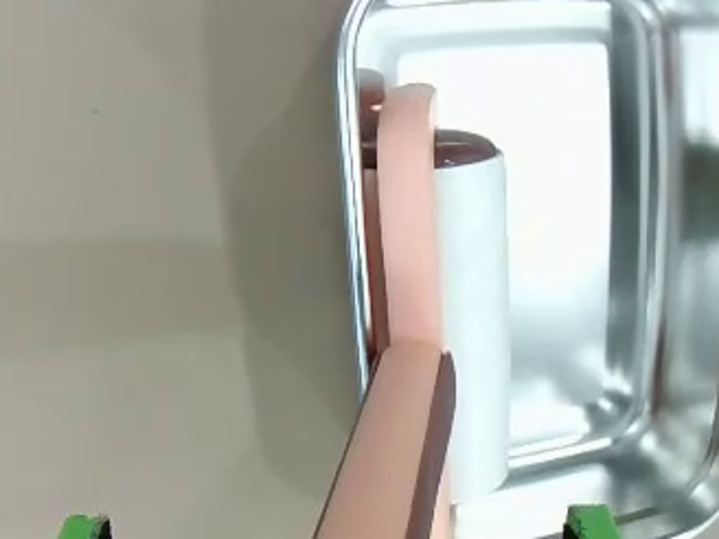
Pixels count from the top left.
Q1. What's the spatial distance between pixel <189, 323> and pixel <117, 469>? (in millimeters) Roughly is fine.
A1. 57 mm

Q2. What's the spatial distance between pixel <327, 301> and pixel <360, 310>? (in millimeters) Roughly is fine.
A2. 57 mm

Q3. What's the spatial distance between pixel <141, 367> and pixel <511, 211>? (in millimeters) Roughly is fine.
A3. 127 mm

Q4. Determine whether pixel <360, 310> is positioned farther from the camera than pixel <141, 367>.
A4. no

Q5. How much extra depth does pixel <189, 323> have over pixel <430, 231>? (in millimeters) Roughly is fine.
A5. 57 mm

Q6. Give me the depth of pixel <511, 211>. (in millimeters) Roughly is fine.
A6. 252 mm

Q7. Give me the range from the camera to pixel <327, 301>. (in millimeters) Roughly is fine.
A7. 249 mm

